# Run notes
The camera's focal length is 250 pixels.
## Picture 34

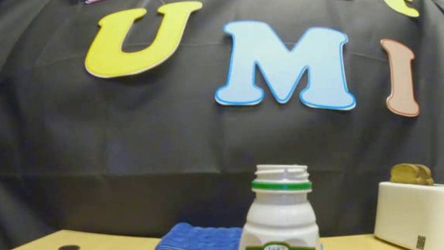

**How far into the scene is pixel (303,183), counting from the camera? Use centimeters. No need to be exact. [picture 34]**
14 cm

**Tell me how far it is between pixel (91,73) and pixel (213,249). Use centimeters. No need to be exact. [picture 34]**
69 cm

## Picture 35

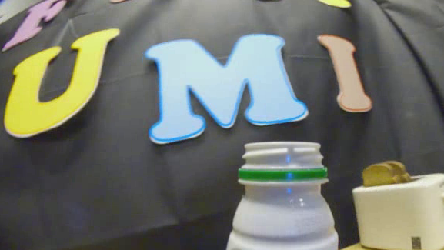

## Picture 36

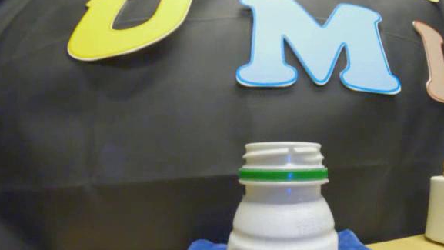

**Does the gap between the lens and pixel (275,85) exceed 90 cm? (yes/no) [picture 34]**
no

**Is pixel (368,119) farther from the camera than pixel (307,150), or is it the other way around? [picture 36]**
pixel (368,119)

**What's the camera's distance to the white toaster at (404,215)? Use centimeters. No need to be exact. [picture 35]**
31 cm

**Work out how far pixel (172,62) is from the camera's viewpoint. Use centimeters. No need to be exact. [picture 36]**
51 cm

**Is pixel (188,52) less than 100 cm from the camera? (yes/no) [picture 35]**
yes

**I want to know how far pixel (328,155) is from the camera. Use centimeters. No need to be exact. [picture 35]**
54 cm

